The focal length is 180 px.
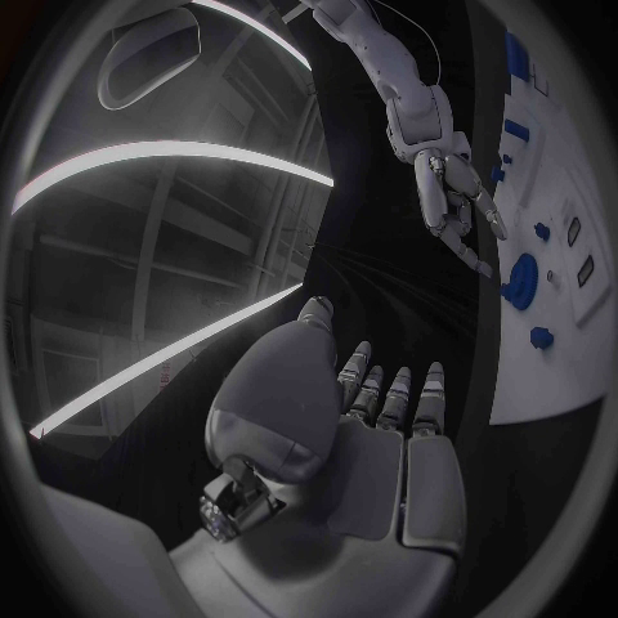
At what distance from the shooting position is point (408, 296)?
3.195 ft

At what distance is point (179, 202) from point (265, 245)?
1.227m

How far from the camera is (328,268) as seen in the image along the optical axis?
1410 mm

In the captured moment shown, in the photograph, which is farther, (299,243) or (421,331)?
(299,243)

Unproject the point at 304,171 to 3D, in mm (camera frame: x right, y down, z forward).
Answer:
(-85, -1228, 1739)

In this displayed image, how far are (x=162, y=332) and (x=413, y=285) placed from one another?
2.725m

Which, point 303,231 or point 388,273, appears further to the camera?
point 303,231

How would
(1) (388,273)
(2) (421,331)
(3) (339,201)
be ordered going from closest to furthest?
1. (2) (421,331)
2. (1) (388,273)
3. (3) (339,201)

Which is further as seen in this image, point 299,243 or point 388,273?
point 299,243

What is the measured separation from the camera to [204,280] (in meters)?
2.148

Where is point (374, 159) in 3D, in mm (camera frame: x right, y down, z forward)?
(459, -891, 1075)

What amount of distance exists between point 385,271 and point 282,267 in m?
2.380

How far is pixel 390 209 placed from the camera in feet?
3.903

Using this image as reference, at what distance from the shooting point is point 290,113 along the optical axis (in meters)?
2.224

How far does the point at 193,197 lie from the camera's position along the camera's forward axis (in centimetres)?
170.5

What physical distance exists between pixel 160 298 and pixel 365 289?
229.3cm

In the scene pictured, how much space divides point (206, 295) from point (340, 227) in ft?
6.400

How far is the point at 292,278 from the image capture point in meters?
3.513

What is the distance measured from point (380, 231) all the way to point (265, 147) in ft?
7.078

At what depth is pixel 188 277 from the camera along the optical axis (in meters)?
1.955

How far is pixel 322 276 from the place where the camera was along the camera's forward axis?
4.570ft

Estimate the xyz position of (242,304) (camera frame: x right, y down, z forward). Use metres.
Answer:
(-1.087, -0.056, 2.624)

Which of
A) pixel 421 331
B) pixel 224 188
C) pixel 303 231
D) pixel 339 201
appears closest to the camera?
pixel 421 331
